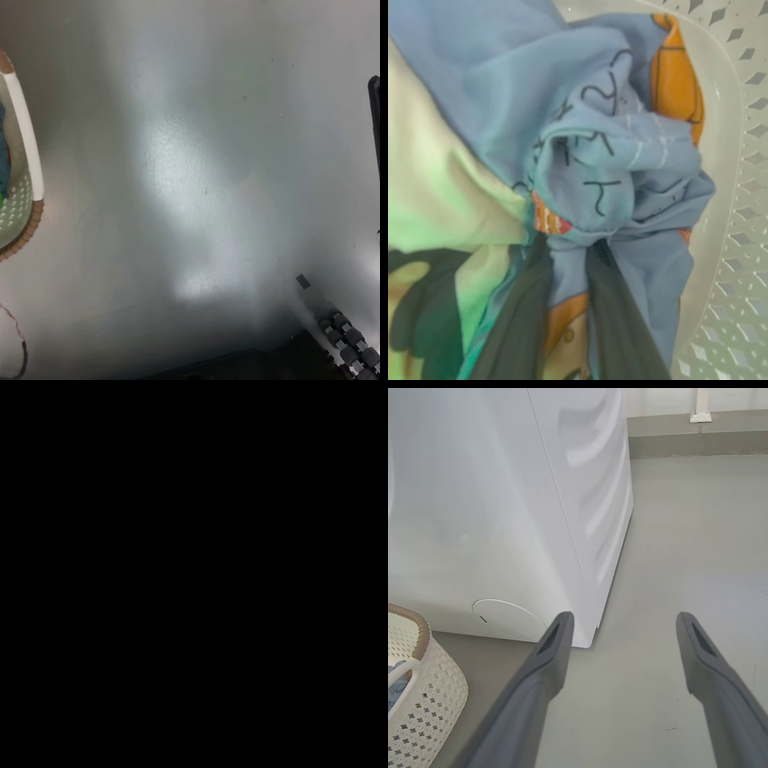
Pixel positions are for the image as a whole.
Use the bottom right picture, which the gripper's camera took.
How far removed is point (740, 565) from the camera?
42.7 cm

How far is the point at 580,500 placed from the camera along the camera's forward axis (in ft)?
0.979

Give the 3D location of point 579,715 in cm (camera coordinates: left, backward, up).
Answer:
(-0.2, -33.5, -17.7)

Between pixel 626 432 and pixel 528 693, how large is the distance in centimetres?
53.4

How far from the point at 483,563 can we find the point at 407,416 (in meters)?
0.137

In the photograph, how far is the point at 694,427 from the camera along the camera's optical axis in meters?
0.727

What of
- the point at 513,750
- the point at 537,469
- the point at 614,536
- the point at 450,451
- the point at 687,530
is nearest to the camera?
the point at 513,750

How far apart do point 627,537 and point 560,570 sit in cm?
32.5

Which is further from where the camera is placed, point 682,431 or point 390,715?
point 682,431

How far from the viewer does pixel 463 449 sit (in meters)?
0.189

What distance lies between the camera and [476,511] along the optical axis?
230 millimetres

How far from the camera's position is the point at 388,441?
20.3 cm

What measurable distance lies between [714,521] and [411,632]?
0.569 m

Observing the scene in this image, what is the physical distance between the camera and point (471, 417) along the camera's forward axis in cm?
17.0

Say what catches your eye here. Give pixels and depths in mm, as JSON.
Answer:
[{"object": "washing machine", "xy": [464, 520], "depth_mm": 242}]

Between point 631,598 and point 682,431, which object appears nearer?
point 631,598

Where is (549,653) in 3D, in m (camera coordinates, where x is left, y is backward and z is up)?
(0.009, -0.084, -0.024)

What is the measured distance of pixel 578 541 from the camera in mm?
304
